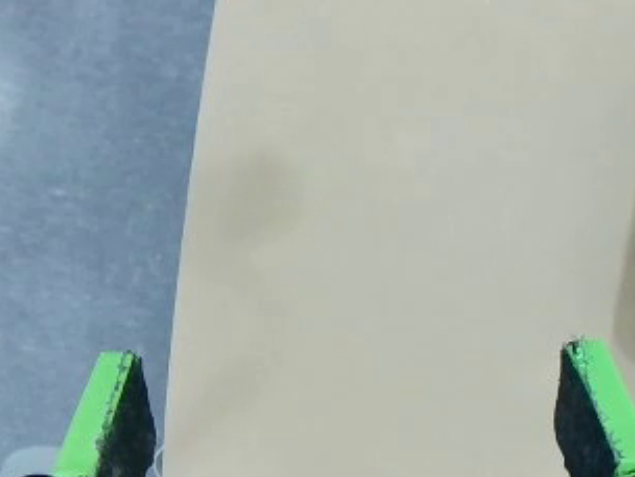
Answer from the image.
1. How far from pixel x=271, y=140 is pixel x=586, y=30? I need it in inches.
Around 6.9 in.
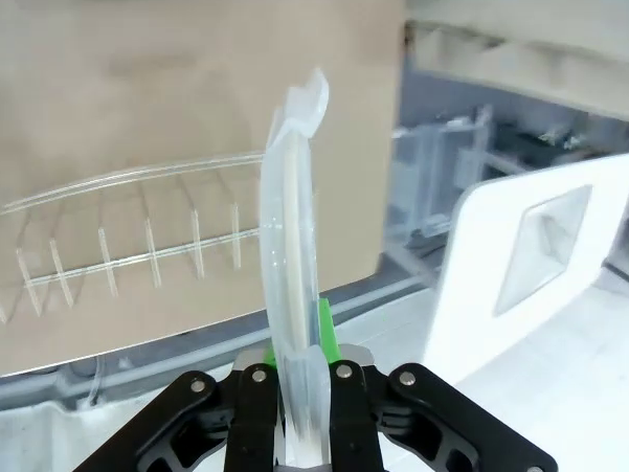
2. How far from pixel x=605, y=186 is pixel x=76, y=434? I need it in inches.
Around 87.4 in.
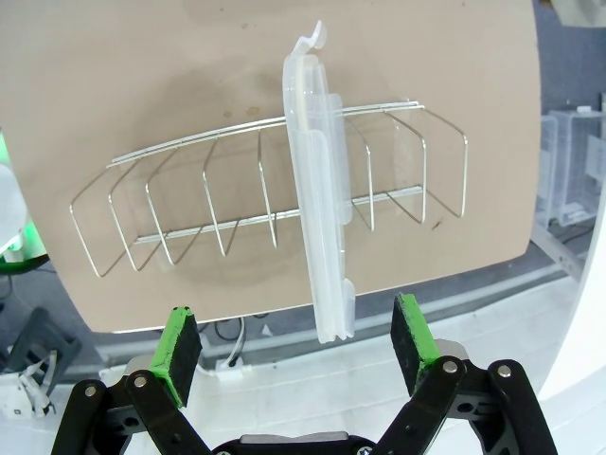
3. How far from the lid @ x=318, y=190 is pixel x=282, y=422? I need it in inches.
Around 57.8 in.
